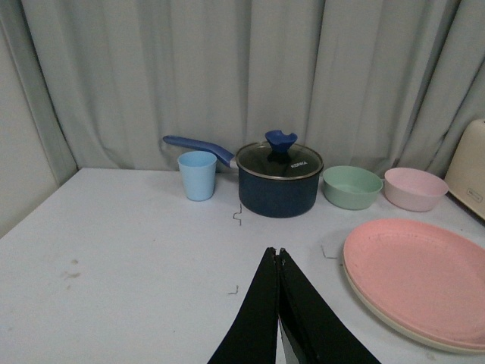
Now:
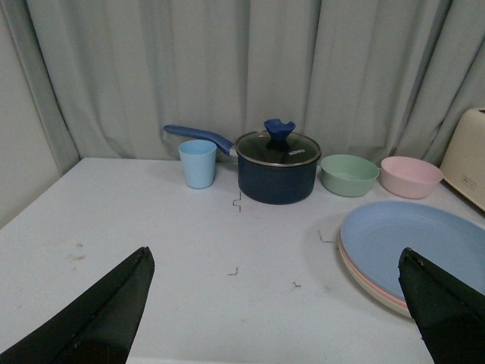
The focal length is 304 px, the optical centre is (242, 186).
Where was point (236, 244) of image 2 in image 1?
[236, 260]
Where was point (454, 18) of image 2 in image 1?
[458, 29]
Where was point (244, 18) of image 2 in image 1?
[245, 28]
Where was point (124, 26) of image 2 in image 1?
[123, 37]
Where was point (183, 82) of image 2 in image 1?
[183, 92]
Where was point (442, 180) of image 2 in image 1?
[448, 193]
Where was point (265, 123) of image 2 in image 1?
[266, 134]
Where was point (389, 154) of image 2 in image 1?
[393, 165]
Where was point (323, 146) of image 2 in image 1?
[326, 157]
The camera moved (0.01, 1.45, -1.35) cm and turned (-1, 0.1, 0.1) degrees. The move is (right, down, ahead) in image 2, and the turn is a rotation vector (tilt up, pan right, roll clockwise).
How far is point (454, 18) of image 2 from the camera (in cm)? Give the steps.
Match in image 1: (458, 29)
Lens distortion: small
Without the rotation = (458, 29) rotated by (1, -0.1, -0.1) degrees = (459, 22)
Disparity in x = 459 - 454 = 5 px, too small to triangulate
Depth by eye ≈ 52.3 cm
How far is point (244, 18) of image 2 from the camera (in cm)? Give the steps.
Match in image 1: (245, 28)
Lens distortion: small
Without the rotation = (245, 28) rotated by (1, -0.1, -0.1) degrees = (244, 21)
Disparity in y = 21 - 18 = 3 px, too small to triangulate
Depth by eye ≈ 55.2 cm
